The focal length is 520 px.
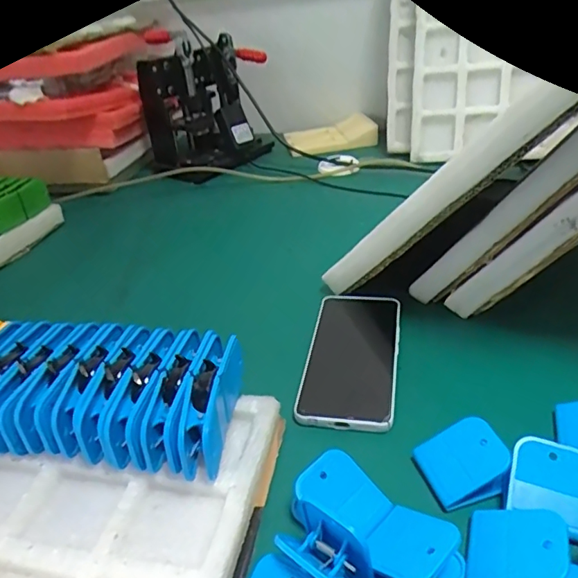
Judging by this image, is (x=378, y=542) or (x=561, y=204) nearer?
(x=378, y=542)

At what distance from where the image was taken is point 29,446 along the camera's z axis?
363mm

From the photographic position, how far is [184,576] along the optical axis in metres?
0.284

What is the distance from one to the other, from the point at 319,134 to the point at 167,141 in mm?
299

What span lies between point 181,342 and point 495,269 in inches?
11.10

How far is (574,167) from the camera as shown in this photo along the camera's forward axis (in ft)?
1.263

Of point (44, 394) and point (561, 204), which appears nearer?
point (44, 394)

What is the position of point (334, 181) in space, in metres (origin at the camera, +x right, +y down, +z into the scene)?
(0.078, -0.186, 0.890)

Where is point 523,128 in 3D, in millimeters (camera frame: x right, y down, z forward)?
(163, -112, 359)

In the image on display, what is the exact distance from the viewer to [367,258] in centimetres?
50.3

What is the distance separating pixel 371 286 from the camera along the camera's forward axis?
545 mm

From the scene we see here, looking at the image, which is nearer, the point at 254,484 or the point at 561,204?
the point at 254,484

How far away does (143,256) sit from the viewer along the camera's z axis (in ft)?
2.329

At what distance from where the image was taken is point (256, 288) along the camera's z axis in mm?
861

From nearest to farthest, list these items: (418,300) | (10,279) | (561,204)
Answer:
(561,204), (418,300), (10,279)

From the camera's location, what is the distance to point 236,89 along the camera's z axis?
0.986 meters

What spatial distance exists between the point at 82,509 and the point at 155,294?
0.388m

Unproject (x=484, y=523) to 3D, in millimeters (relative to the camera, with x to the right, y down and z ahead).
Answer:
(120, 144, 318)

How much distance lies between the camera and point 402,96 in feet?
2.981

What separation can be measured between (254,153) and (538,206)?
0.663 meters

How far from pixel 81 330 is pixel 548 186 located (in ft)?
1.283

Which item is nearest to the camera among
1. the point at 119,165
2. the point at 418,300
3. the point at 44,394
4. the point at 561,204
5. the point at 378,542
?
the point at 378,542

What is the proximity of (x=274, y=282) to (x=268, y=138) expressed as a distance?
0.321 meters
